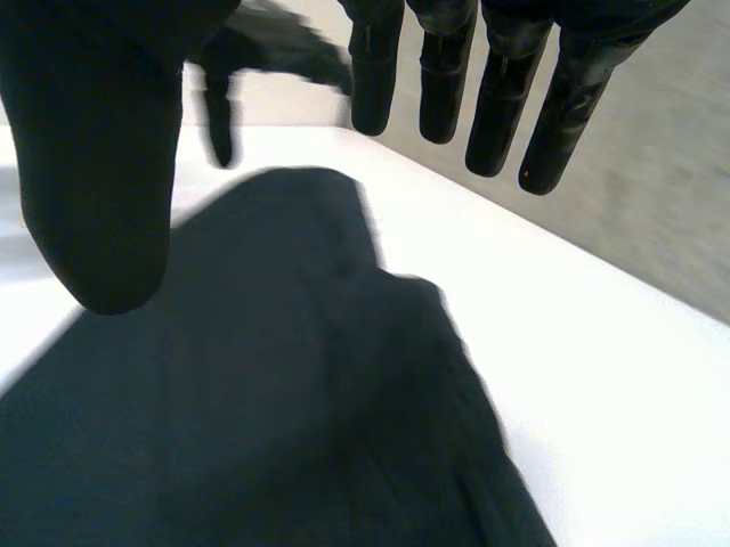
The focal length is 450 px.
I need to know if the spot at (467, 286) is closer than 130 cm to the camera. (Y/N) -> Y
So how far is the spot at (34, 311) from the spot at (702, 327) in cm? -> 72.2 cm
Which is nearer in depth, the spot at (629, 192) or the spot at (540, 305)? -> the spot at (540, 305)
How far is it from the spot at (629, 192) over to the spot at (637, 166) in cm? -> 3.5 cm
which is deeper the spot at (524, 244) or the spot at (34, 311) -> the spot at (524, 244)
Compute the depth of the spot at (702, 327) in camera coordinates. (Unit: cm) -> 55.7 cm
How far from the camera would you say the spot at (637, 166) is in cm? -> 61.2 cm
